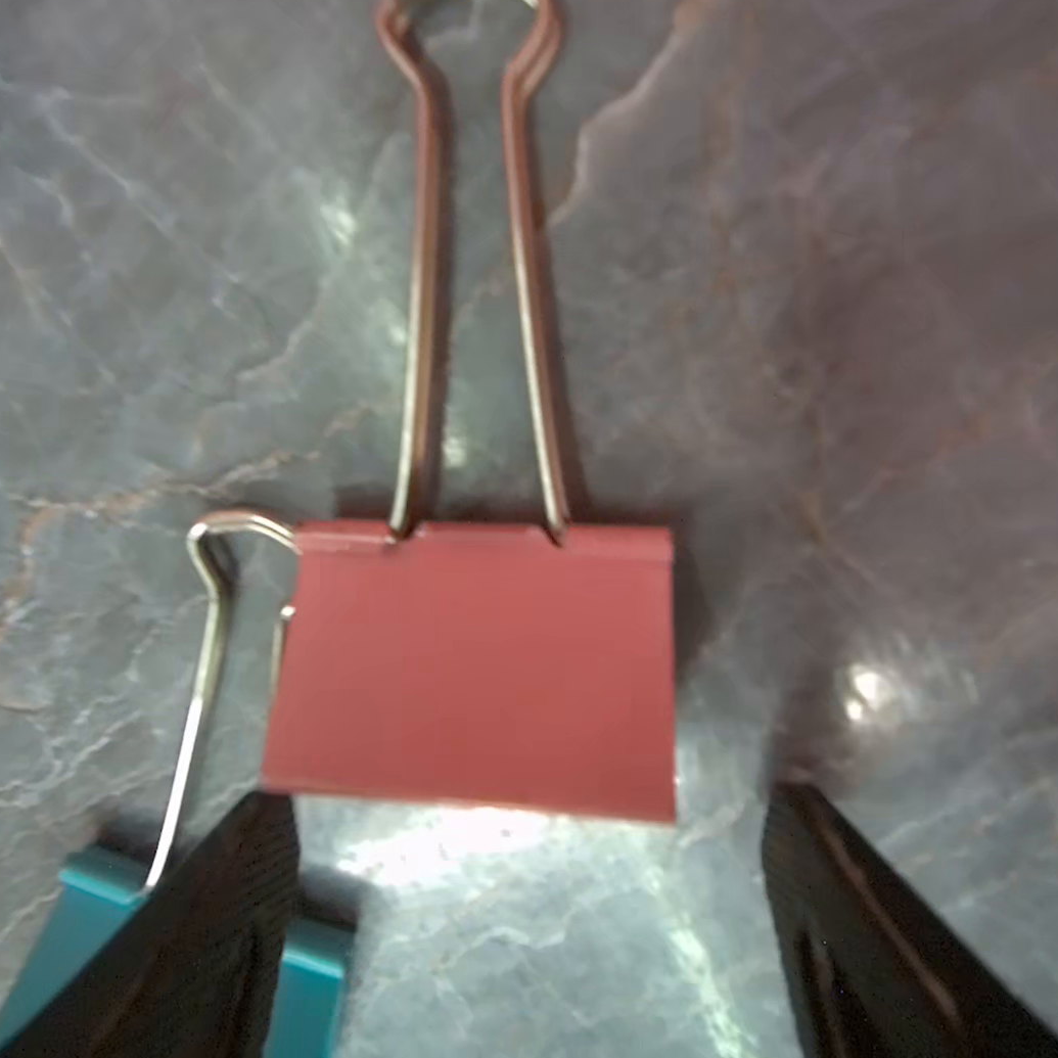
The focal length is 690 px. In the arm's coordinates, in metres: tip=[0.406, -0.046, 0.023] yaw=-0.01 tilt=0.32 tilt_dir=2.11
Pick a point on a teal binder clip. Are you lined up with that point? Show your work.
Teal binder clip: at (106, 883)
Going straight down, the gripper lands at: (536, 782)
Gap right in the picture ≈ -0.071 m
Gap up in the picture ≈ -0.022 m
Picture right, in the arm's axes = (cos(yaw), sin(yaw)) = (cos(-0.01), sin(-0.01)) = (1.000, -0.010)
Picture up, in the arm's axes = (-sin(yaw), cos(yaw)) = (0.010, 1.000)
Move = gap right × picture right + gap up × picture up = -0.071 × (1.000, -0.010) + (-0.022) × (0.010, 1.000) = (-0.071, -0.021) m
Target = tip + move = (0.406, -0.046) + (-0.071, -0.021) = (0.335, -0.067) m
Distance to move = √((-0.071)² + (-0.021)²) = 0.074 m
Lined up (within 0.02 m)? 0.074 ≥ 0.02, so no
